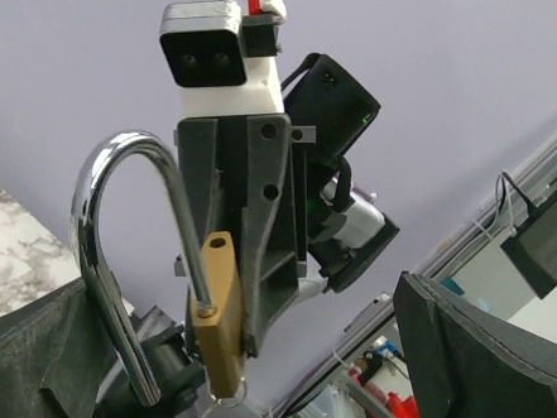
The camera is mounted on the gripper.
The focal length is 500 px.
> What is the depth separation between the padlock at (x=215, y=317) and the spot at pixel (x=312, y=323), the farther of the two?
70.2 cm more distance.
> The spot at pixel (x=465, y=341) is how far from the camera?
Around 9.6 cm.
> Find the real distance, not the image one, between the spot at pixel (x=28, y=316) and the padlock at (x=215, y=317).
Approximately 8.5 cm.
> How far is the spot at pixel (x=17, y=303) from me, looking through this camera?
It's about 64.3 cm away.
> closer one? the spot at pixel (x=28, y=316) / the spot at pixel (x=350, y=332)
Looks like the spot at pixel (x=28, y=316).
